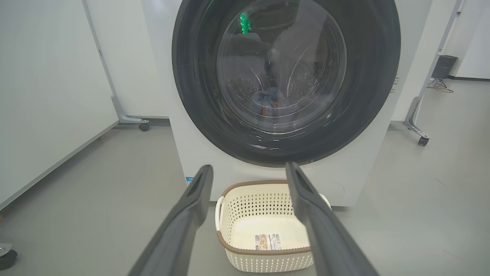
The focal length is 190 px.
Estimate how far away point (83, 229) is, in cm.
50.4
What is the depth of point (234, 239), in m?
0.530
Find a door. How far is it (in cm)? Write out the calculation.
Pixel: (367, 95)
Opposite edges: (175, 83), (392, 83)
Apparent size = 392 − 175 = 217 px
True size ≈ 46.5 cm
Distance from the camera = focal length × true size ÷ apparent size = 190 × 46.5 ÷ 217 = 40.7 cm
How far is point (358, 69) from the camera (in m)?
0.394
